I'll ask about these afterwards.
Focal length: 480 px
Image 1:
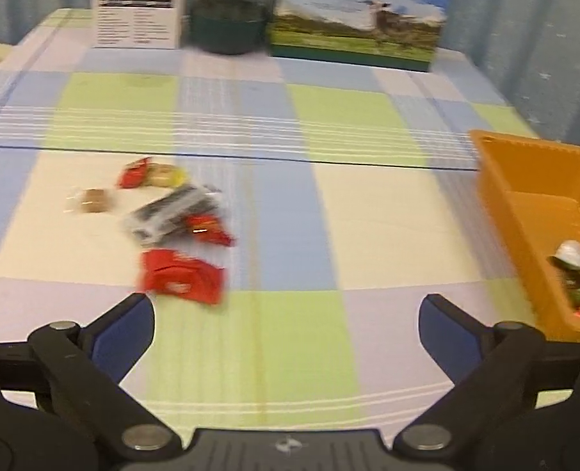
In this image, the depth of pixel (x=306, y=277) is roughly 15.9 inches.
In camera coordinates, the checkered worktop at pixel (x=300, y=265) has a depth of 16.2 inches.
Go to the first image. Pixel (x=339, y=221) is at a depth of 18.1 inches.
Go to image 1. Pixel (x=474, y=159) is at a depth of 22.7 inches.
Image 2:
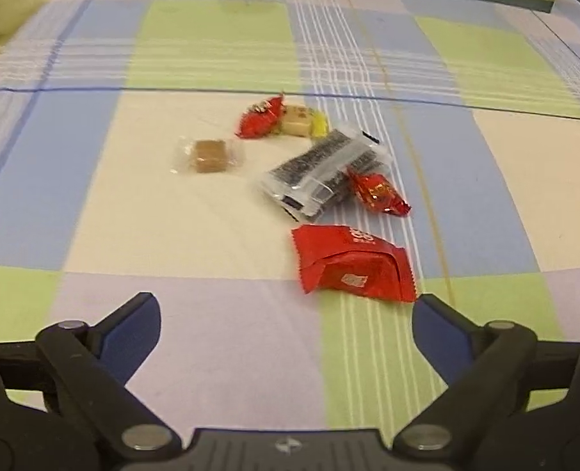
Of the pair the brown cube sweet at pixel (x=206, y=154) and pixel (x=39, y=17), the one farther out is pixel (x=39, y=17).
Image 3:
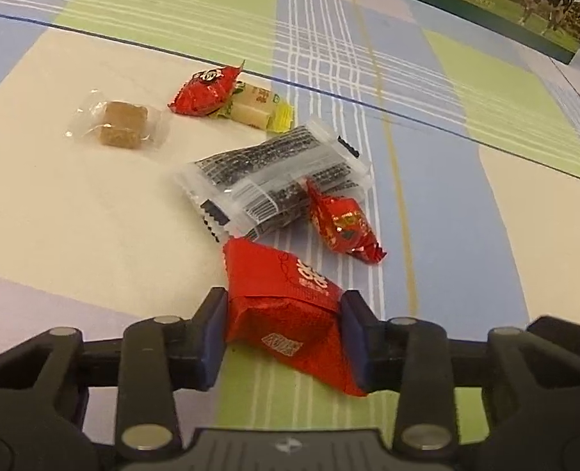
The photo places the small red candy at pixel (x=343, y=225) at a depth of 7.5 inches.
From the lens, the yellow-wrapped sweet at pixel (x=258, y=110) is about 9.5 inches away.
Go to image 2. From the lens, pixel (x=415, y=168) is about 13.1 inches away.
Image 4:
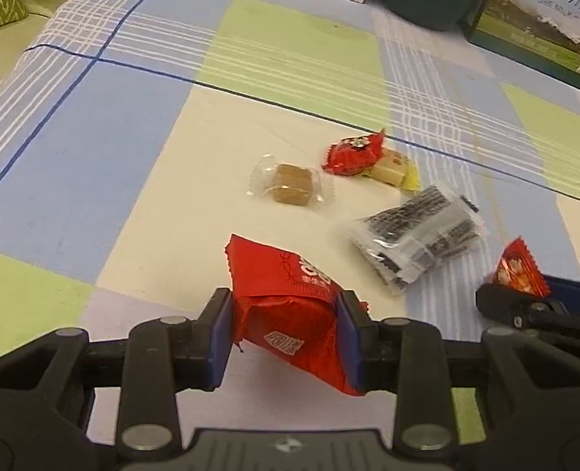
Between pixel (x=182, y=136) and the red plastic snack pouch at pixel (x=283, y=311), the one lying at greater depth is pixel (x=182, y=136).
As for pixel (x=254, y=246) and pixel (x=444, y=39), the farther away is pixel (x=444, y=39).
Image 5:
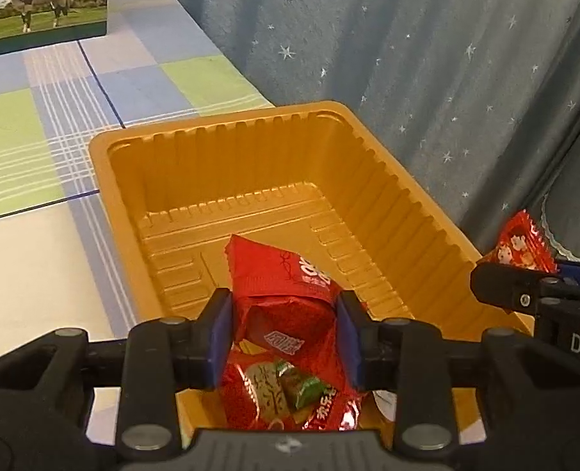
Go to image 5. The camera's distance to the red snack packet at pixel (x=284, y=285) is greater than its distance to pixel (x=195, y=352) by 2.0 inches.
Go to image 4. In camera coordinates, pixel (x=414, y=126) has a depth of 13.8 inches.
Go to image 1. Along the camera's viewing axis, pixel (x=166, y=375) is 12.5 inches out.
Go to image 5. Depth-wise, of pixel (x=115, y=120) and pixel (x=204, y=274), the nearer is pixel (x=204, y=274).
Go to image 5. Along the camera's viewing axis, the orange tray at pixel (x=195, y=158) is 13.8 inches out.
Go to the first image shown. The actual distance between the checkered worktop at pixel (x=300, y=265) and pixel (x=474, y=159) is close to 12.0 inches.
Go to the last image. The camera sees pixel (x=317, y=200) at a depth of 16.0 inches.
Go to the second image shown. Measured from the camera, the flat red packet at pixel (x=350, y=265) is 9.7 inches away.
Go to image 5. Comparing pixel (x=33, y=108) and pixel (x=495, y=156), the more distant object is pixel (x=495, y=156).
